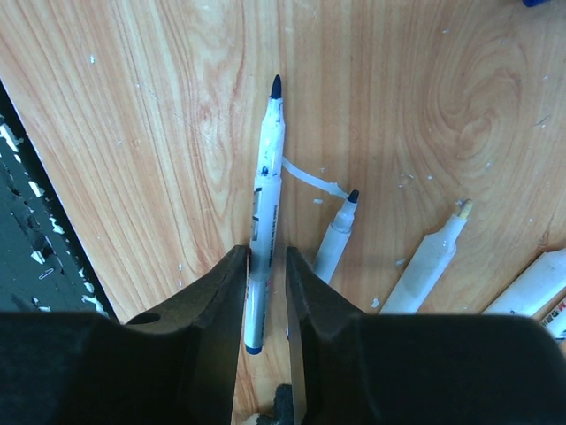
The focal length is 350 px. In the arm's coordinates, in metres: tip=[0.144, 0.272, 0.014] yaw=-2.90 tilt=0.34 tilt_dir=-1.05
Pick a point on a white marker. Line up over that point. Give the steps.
White marker: at (435, 252)
Spot straight below the gripper: (265, 255)
Gap right in the picture: about 0.067 m
Gap up in the picture: about 0.011 m
Picture right, in the arm's axes = (cos(yaw), sin(yaw)) = (cos(-2.90), sin(-2.90)) = (-0.971, -0.239)
Picture up, in the arm's axes = (-sin(yaw), cos(yaw)) = (0.239, -0.971)
Move = gap right * picture right + gap up * picture up = 0.067 * (-0.971, -0.239) + 0.011 * (0.239, -0.971) = (-0.062, -0.027) m
New position = tip + move = (0.144, 0.272) + (-0.062, -0.027) = (0.082, 0.245) m
Length of the move = sqrt((-0.062)^2 + (-0.027)^2) = 0.068 m
Lined up before moving (within 0.02 m)? 0.068 >= 0.02, so no
